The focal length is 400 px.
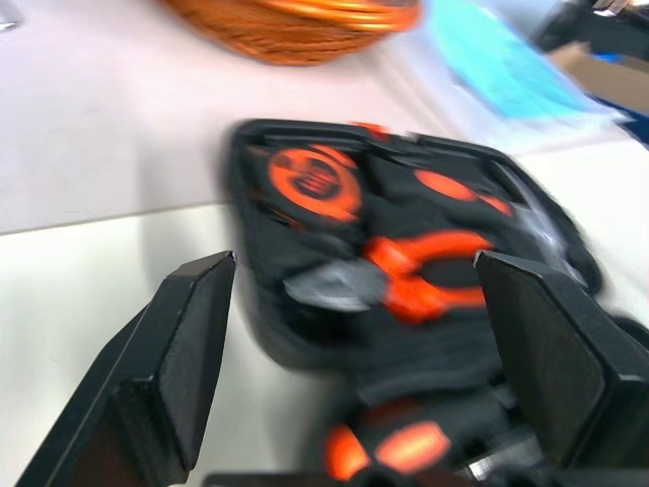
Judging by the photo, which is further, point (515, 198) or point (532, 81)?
point (532, 81)

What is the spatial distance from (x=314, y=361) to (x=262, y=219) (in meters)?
0.065

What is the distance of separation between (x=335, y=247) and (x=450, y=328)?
6.4cm

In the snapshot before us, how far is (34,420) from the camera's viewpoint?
0.120 m

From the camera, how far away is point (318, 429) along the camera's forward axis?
0.150 m

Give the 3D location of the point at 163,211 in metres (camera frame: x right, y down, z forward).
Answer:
(-0.072, -0.016, 0.181)

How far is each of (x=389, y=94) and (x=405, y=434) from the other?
0.281 m

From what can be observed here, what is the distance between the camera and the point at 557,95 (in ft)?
1.627

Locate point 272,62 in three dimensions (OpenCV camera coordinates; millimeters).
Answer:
(-35, -128, 277)

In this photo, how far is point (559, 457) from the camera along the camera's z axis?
0.069m

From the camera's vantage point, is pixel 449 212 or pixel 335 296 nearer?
pixel 335 296

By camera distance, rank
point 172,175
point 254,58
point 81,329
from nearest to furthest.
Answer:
point 81,329
point 172,175
point 254,58

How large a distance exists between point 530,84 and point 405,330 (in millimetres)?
445

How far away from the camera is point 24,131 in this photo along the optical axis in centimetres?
17.8

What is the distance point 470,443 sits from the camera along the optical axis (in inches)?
6.23

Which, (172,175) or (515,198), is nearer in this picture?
(172,175)

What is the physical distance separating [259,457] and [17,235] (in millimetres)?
123

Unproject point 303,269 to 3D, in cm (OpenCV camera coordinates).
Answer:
(-0.8, 1.0, 16.9)

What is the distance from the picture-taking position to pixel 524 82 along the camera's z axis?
47.4 cm

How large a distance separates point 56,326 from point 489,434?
0.173m

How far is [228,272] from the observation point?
100mm

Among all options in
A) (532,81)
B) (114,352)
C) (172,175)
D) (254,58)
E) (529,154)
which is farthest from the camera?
(532,81)

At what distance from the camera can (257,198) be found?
0.182 meters
